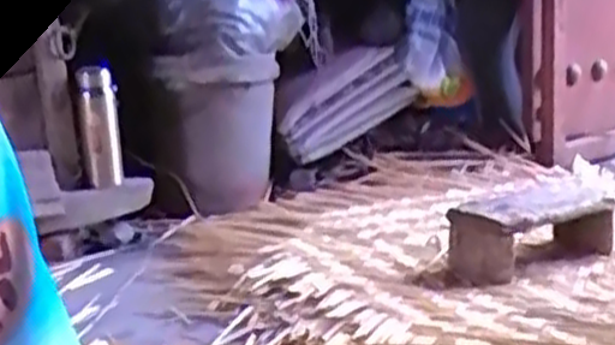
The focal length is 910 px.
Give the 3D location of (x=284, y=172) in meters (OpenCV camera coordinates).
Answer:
(-0.053, 0.000, 2.059)

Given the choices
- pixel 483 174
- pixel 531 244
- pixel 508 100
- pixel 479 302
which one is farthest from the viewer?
pixel 508 100

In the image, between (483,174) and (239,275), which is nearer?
(239,275)

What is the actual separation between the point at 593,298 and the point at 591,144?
3.596 ft

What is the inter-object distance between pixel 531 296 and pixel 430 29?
3.033 ft

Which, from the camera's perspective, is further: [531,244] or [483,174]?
[483,174]

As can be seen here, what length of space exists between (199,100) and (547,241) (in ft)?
2.591

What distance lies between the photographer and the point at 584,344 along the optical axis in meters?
1.184

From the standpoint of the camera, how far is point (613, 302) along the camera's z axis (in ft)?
4.465

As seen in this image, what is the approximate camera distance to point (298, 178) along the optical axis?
80.76 inches

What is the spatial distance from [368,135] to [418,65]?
209 millimetres

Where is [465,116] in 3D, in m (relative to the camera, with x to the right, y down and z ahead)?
(0.382, -0.137, 2.182)

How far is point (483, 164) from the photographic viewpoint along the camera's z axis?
6.666ft

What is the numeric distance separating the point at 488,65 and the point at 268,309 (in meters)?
1.079

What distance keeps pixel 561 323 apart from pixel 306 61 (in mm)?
980

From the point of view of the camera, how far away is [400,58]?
2.175 m

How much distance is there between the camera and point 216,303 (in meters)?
1.439

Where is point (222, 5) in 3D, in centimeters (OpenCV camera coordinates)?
(-17.3, -34.2, 188.7)

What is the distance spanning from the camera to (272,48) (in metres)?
1.991

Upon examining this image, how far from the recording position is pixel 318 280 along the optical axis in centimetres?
146.3

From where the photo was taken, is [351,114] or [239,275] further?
[351,114]

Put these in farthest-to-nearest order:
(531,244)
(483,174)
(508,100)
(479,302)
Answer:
1. (508,100)
2. (483,174)
3. (531,244)
4. (479,302)

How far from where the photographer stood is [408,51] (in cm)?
215.4
